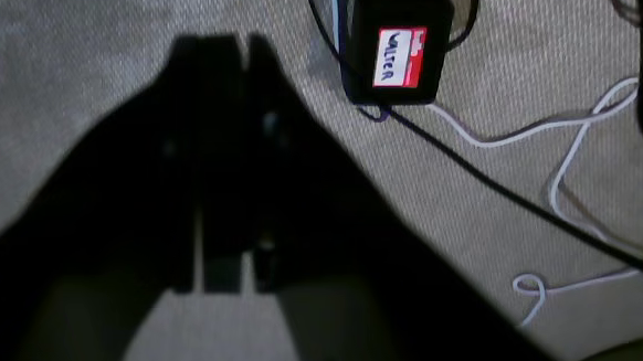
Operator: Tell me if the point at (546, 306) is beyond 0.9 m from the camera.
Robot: yep
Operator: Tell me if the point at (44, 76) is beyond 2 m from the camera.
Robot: nope
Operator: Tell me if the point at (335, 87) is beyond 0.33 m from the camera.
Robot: yep
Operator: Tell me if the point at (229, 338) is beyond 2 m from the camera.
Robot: nope
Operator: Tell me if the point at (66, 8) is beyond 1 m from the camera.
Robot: nope
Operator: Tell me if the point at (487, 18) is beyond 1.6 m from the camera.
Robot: nope
